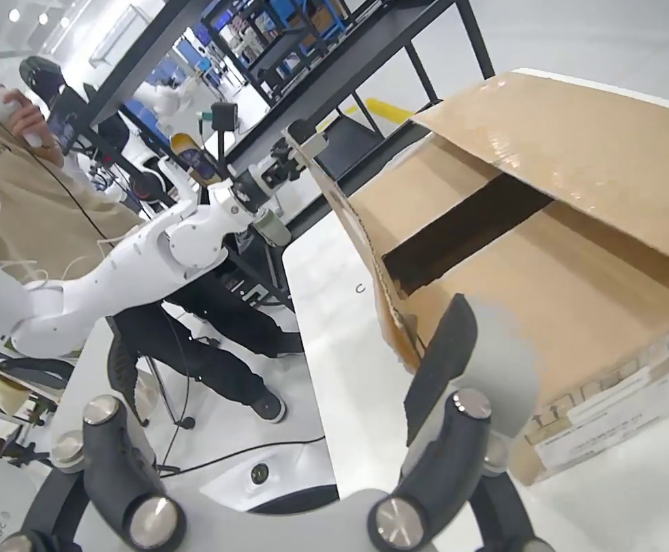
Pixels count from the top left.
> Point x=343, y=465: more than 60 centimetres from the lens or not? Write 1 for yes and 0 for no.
0
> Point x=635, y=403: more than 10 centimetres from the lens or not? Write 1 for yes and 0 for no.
1
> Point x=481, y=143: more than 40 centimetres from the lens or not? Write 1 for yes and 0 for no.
0
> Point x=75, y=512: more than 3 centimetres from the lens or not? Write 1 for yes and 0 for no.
1
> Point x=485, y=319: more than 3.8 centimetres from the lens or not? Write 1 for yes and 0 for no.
1
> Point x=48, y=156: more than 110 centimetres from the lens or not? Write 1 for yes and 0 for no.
0
